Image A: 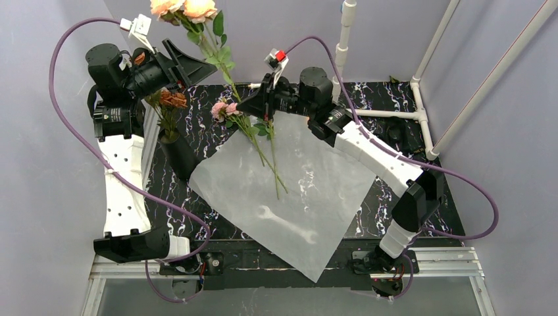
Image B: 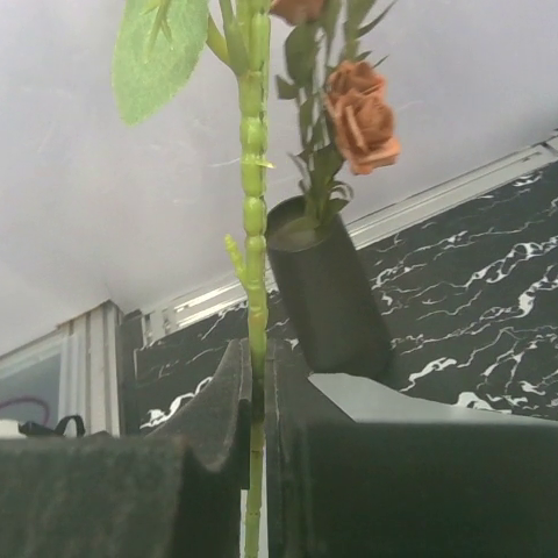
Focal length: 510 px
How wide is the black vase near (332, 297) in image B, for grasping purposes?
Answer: approx. 8 centimetres
